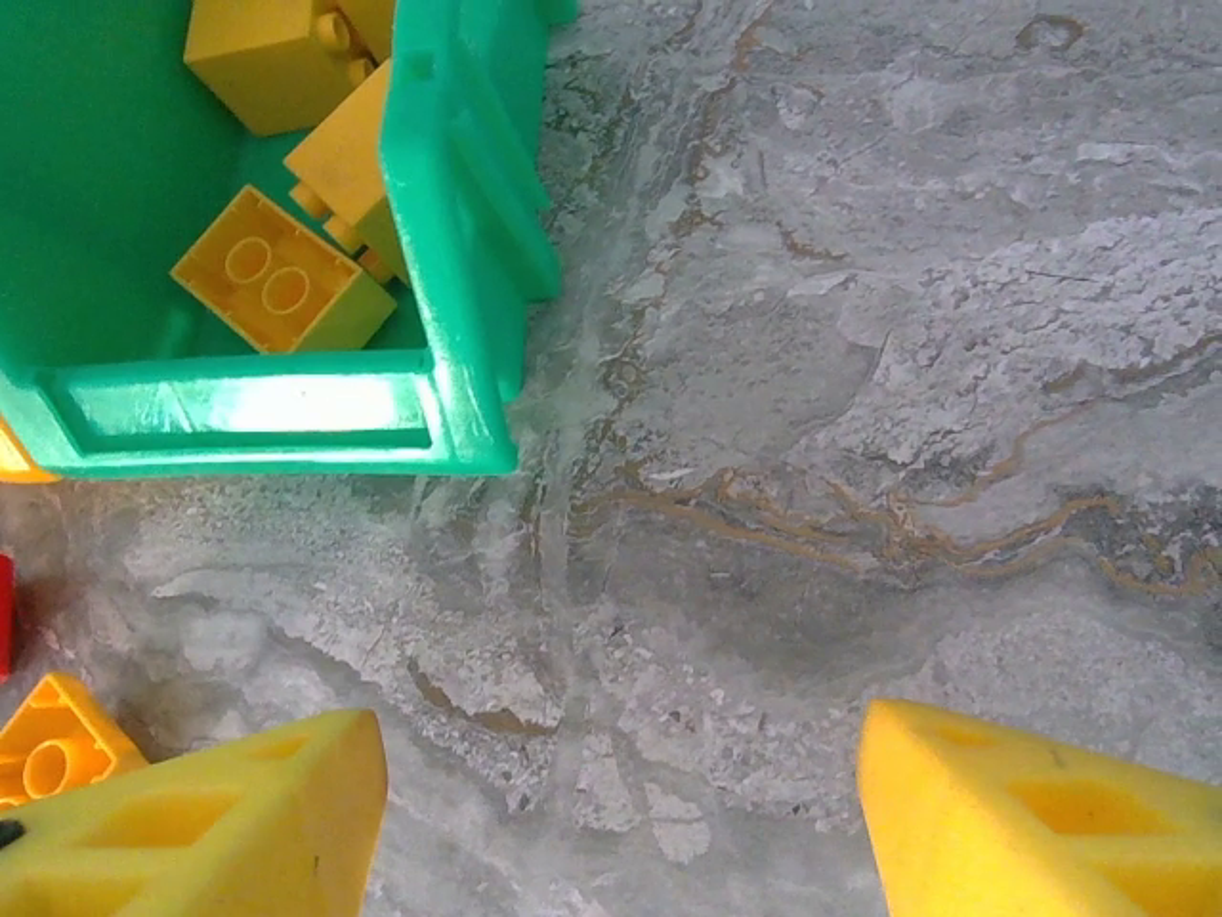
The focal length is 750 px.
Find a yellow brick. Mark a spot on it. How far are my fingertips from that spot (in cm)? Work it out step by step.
Where the fingertips would meet: pixel (622, 741), depth ≈ 9.3 cm
Yellow brick: pixel (277, 285), depth ≈ 18.8 cm
Forward = object depth - fingertip depth = 18.8 - 9.3 = 9.5 cm
Right of the fingertips ≈ -8.6 cm
Down from the fingertips ≈ -8.0 cm
Straight-line distance = √(forward² + right² + down²) = √(9.5² + (-8.6)² + (-8.0)²) = 15.1 cm
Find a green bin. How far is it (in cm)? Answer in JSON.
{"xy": [125, 381], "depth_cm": 16.3}
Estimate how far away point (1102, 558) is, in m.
0.150
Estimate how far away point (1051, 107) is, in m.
0.178
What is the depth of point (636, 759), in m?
0.161
